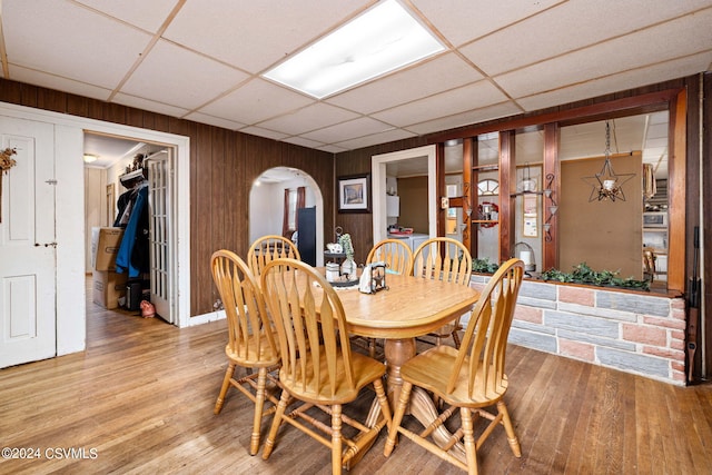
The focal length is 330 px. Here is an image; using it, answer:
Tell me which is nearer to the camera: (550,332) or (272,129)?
(550,332)

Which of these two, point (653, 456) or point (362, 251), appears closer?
point (653, 456)

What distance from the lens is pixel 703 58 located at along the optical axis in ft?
7.23

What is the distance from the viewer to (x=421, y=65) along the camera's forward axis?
228 cm

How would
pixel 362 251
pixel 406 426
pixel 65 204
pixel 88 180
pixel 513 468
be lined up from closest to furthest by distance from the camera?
pixel 513 468 < pixel 406 426 < pixel 65 204 < pixel 362 251 < pixel 88 180

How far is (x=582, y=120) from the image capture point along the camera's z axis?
3.05m

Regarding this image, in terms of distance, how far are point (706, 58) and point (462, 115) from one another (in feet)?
5.70

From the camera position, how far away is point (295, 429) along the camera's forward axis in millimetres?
1890

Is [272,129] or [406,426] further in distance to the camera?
[272,129]

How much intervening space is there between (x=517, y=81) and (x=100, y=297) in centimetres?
574

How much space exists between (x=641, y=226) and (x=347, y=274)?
5.14 meters

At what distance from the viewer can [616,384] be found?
93.7 inches

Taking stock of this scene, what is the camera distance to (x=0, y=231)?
2.59m

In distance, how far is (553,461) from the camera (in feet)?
5.30

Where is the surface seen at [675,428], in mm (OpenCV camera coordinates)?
(1828, 1094, 1860)

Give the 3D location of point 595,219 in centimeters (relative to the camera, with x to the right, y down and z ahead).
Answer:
(400, -30, 543)

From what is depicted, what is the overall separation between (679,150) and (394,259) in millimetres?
2362

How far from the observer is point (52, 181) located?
282cm

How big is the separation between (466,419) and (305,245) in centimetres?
521

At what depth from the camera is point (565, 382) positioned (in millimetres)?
2416

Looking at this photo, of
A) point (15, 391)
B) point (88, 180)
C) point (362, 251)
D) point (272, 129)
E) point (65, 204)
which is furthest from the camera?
point (88, 180)

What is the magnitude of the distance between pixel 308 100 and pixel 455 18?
154 cm

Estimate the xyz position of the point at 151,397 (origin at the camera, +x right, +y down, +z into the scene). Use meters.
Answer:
(-1.38, 1.08, 2.20)
